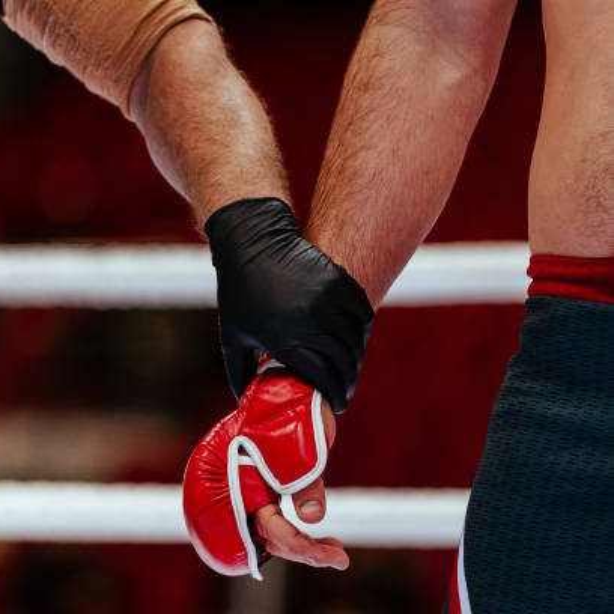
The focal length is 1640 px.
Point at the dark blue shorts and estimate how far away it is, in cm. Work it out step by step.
Location: (545, 474)
Opposite edges: (524, 613), (575, 300)
Size in pixels = √((575 - 524)² + (613 - 300)²) = 317 px
Physical size ≈ 25.0 cm
Depth = focal length × physical size / size in pixels = 1640 × 25.0 / 317 = 129.3 cm
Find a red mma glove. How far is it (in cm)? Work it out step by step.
Location: (253, 468)
Opposite edges: (206, 563), (298, 379)
Size in pixels = √((298 - 206)² + (563 - 379)²) = 206 px
Physical size ≈ 16.8 cm
Depth = focal length × physical size / size in pixels = 1640 × 16.8 / 206 = 133.7 cm
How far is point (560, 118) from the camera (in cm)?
138.0
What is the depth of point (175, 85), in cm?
142.3
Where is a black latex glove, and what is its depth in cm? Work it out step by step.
Location: (285, 301)
Opposite edges: (224, 208), (348, 398)
Size in pixels = √((348 - 224)² + (398 - 208)²) = 227 px
Physical size ≈ 19.0 cm
Depth = focal length × physical size / size in pixels = 1640 × 19.0 / 227 = 137.3 cm
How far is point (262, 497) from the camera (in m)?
1.33
